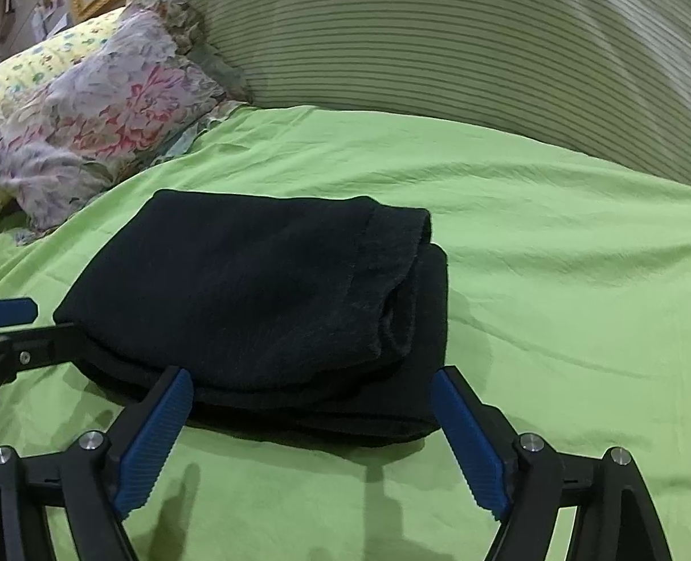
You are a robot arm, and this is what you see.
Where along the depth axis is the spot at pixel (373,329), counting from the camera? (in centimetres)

The spot at pixel (373,329) lies at roughly 14.2 centimetres from the camera.

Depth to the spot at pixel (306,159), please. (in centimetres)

Along the camera's viewing axis, the spot at pixel (306,159) is 36.5 centimetres out.

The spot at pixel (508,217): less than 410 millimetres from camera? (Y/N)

Y

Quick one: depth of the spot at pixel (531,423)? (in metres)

Measured from the camera, the spot at pixel (531,423) is 0.170 metres away.

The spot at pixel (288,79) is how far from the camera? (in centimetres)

The distance from the camera to the spot at pixel (288,79) is 43.6 centimetres.

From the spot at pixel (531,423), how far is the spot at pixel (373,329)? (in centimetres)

The spot at pixel (373,329) lies at a distance from the spot at pixel (531,423) of about 11.8 centimetres.

